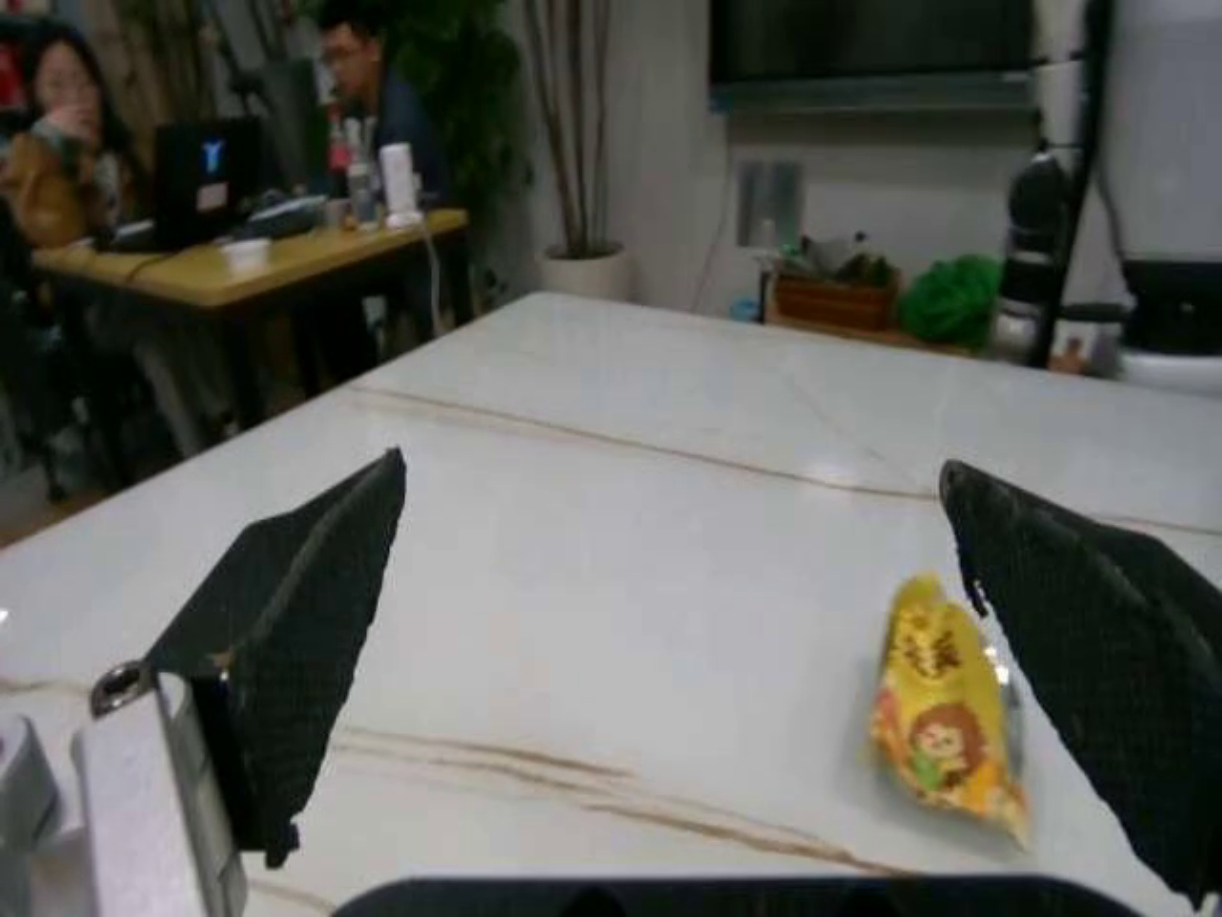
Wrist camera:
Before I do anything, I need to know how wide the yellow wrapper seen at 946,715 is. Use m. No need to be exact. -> ~0.06 meters
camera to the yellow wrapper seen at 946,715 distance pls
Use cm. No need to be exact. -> ~30 centimeters
